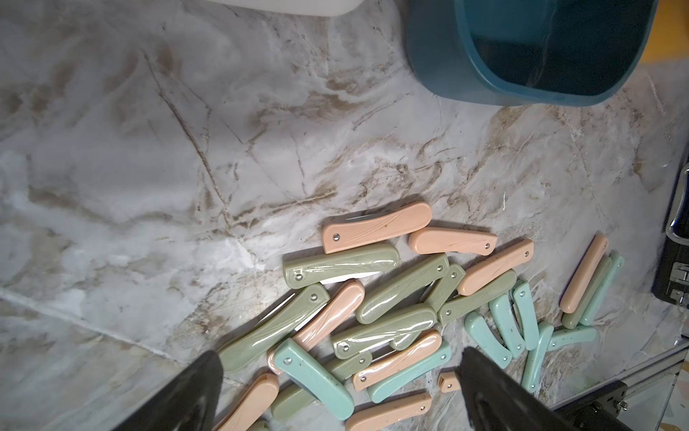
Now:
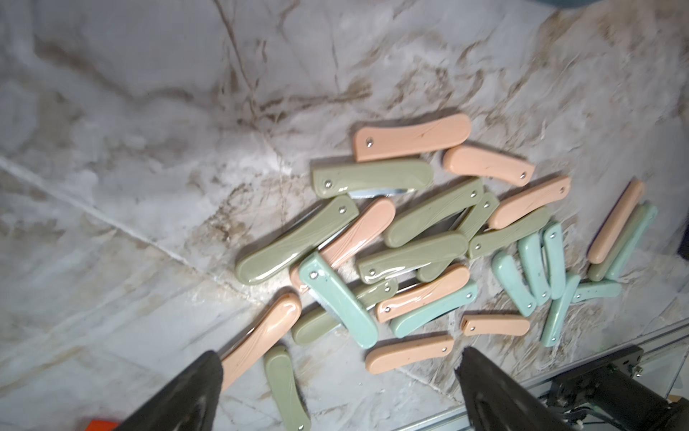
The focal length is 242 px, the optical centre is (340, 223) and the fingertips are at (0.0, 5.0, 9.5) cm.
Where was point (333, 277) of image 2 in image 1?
[306, 360]
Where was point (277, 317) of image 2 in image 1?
[256, 396]
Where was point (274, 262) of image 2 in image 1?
[251, 350]
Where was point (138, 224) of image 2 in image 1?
[122, 328]
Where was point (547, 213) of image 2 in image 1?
[514, 274]
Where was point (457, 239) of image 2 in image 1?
[425, 313]
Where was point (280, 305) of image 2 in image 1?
[259, 385]
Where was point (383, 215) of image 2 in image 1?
[353, 297]
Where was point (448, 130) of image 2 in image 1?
[410, 219]
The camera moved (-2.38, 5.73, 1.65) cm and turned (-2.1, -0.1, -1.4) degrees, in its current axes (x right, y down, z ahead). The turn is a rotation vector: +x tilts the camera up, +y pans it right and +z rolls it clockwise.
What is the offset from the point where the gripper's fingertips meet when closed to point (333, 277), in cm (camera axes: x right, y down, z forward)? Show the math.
In image 1: (306, 360)
Lens distortion: small, but non-square pixels can throw off triangulation
Depth ≈ 18.0 cm
Right of the camera ≈ -0.5 cm
Down from the camera ≈ 3.7 cm
From the fingertips = (right, down, depth) − fingertips = (-0.5, 3.7, 18.0) − (0.0, 5.0, 9.5) = (-0.5, -1.3, 8.5) cm
Would the fingertips close on that exact spot? no
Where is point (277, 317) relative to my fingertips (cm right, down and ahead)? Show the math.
In image 1: (256, 396)
Lens distortion: small
Without the rotation = (256, 396) rotated by (2.1, 0.1, 1.4) degrees = (255, 381)
Shift in y = 381 − 317 = 64 px
Pixels from centre = 381 − 223 = 158 px
Depth = (focal length × move down − pixels from centre × move ahead) / shift = (242 × 5.73 − 158 × 1.65) / 64 = (1386.66 − 260.7) / 64 = 1125.96 / 64 = 17.6 cm
Right of the camera ≈ -4.6 cm
Down from the camera ≈ 6.4 cm
From the fingertips = (right, down, depth) − fingertips = (-4.6, 6.4, 17.6) − (0.0, 5.0, 9.5) = (-4.6, 1.4, 8.1) cm
Would the fingertips close on that exact spot? no
